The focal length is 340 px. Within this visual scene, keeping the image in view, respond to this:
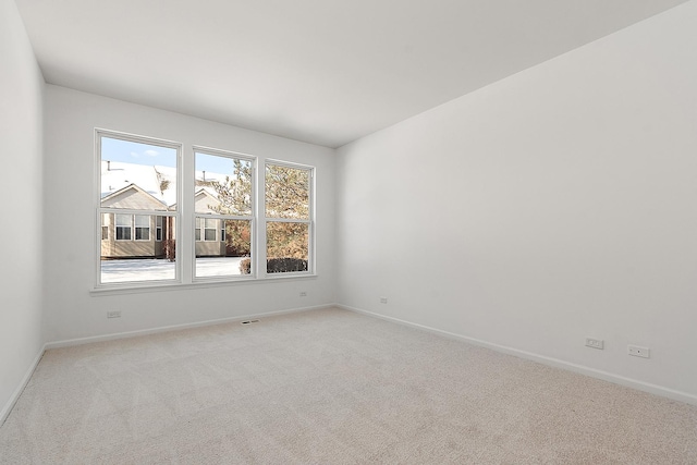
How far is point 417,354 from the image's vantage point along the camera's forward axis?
3551 millimetres

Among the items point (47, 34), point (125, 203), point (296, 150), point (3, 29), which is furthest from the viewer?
point (296, 150)

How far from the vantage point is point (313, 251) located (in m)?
6.02

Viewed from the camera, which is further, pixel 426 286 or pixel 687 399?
pixel 426 286

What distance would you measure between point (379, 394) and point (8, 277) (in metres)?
2.77

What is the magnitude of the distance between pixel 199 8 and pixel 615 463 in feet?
13.0

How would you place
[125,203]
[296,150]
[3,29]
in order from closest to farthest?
[3,29] < [125,203] < [296,150]

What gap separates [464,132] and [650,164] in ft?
6.00

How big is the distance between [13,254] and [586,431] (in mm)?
4104

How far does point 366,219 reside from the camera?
5.49 m

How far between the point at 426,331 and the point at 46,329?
4386 mm

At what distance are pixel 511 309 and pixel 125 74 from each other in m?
4.73

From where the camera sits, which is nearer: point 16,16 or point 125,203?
point 16,16

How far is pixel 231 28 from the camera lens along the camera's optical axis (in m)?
2.80

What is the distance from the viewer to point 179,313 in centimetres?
456

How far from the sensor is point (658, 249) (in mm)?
2625

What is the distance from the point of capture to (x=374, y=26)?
2.79 m

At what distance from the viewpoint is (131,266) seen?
434 centimetres

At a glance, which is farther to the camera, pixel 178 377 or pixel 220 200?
pixel 220 200

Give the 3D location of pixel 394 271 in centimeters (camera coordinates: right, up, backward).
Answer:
(68, -58, -497)

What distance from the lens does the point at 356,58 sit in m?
3.25

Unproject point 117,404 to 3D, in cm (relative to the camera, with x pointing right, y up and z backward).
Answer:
(-168, -125, -245)

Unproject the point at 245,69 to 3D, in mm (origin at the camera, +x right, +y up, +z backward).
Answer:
(-1045, 1659, -3432)
